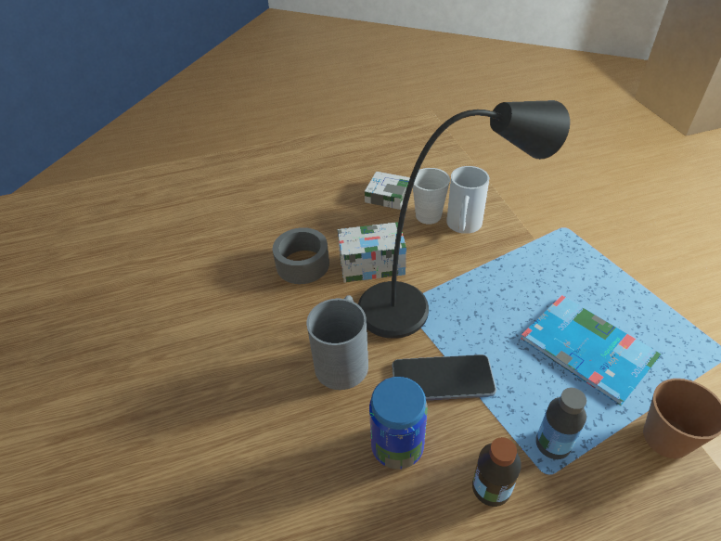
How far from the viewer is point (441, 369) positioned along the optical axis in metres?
0.84

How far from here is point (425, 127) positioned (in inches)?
52.54

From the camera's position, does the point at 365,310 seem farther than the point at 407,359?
Yes

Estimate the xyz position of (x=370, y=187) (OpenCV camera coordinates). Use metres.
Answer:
(0.021, -0.171, 1.126)

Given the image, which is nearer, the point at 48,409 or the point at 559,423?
the point at 559,423

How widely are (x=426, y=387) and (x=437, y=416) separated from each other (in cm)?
4.6

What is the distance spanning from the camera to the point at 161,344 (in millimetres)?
903

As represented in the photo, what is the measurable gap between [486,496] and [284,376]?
13.55 inches

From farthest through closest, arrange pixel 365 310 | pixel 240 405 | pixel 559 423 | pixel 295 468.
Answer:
pixel 365 310, pixel 240 405, pixel 295 468, pixel 559 423

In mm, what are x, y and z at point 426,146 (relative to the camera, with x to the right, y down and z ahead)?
(86, -163, 713)

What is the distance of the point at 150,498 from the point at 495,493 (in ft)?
1.47

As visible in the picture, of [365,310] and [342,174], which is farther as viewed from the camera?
[342,174]

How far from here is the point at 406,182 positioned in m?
1.13

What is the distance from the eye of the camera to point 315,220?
110.8 centimetres

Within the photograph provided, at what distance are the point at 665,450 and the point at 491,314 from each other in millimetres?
316

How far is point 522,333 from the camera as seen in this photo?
2.869 feet

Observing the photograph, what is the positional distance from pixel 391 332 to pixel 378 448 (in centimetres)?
21.3

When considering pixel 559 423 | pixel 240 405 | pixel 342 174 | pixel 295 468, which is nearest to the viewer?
pixel 559 423

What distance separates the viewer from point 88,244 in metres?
1.08

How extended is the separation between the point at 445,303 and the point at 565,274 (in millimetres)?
230

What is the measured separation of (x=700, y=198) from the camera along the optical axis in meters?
2.33

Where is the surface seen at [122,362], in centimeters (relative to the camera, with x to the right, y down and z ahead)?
(-38.4, 14.8, 88.2)

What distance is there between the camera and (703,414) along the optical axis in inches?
28.54
